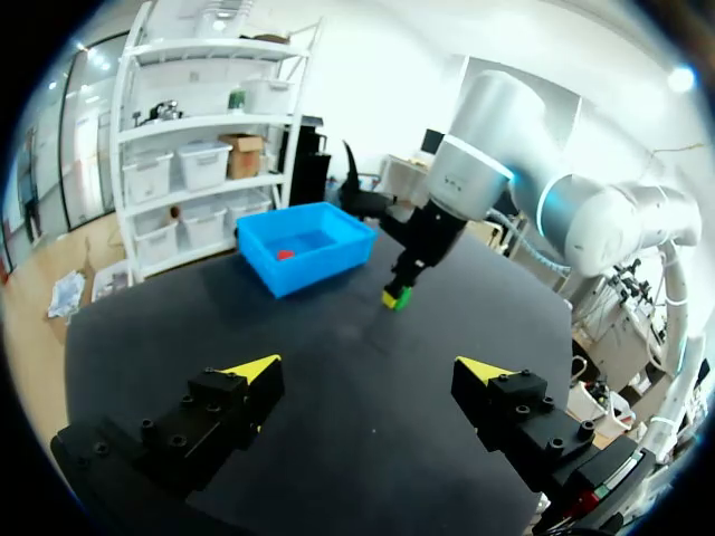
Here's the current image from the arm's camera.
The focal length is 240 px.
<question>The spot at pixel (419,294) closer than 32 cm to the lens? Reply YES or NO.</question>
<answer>NO</answer>
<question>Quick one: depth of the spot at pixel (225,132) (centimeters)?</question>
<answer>125.1 cm</answer>
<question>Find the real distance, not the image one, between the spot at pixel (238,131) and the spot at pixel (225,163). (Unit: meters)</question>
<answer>0.572 m</answer>
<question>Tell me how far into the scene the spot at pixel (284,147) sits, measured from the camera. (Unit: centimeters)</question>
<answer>160.9 cm</answer>
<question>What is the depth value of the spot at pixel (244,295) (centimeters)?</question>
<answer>34.1 cm</answer>
